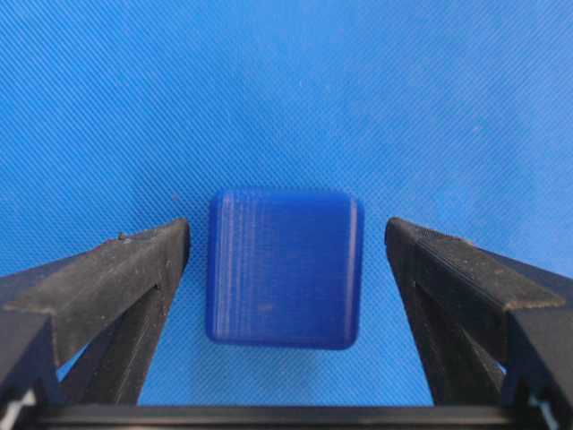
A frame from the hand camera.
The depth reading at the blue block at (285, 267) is 14.7 cm.
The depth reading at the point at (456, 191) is 18.7 cm.
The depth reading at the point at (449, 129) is 18.6 cm.
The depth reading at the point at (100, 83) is 18.3 cm.
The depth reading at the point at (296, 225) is 14.7 cm.
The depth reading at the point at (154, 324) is 14.2 cm.
